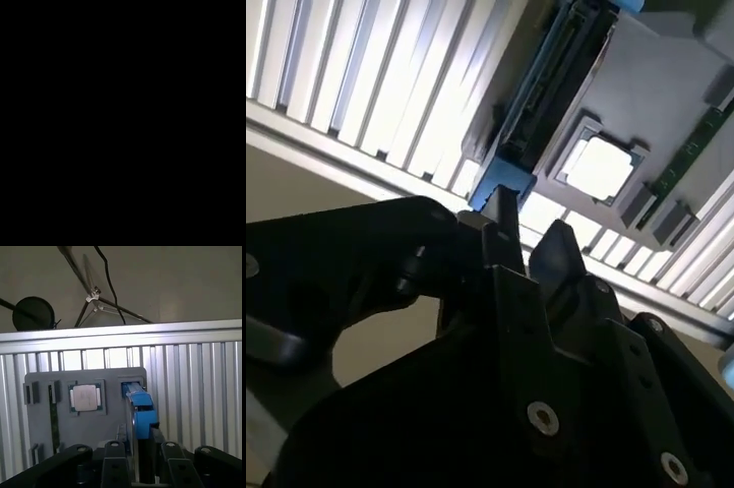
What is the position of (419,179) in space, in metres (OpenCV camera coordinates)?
(-0.059, -0.055, 0.345)

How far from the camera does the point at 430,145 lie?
1.078ft

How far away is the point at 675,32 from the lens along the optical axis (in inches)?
10.50

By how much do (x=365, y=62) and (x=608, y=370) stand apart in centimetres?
28.9

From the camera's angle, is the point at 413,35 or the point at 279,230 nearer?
the point at 279,230

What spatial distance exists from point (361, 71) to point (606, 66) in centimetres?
17.9

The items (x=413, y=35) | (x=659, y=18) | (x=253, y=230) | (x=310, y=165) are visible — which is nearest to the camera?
(x=253, y=230)

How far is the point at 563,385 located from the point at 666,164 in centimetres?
28.8

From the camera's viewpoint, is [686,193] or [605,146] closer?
[605,146]

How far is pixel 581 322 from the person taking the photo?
110 mm

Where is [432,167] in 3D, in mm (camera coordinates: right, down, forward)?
(-47, -64, 338)

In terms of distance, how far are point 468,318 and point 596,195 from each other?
24.8cm

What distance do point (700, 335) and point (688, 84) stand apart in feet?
0.877

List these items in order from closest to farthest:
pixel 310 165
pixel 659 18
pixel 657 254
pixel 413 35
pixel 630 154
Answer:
pixel 659 18 → pixel 413 35 → pixel 630 154 → pixel 310 165 → pixel 657 254

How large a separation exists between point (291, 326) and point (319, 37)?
29.0 centimetres

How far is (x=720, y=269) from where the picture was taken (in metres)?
0.373

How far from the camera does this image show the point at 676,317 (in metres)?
0.412

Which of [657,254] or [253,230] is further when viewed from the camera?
[657,254]

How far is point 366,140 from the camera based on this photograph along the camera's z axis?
0.330 m

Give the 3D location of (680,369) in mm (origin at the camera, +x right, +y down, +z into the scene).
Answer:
(50, 33, 102)

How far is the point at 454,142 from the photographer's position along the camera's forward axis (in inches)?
12.83

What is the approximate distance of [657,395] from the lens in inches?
3.23

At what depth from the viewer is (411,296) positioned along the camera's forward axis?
4.30 inches
